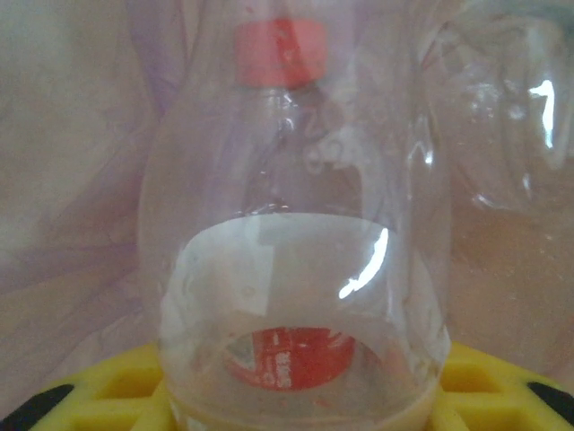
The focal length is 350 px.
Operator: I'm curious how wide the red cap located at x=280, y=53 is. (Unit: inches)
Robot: 2.6 in
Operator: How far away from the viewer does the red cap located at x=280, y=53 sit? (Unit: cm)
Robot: 25.1 cm
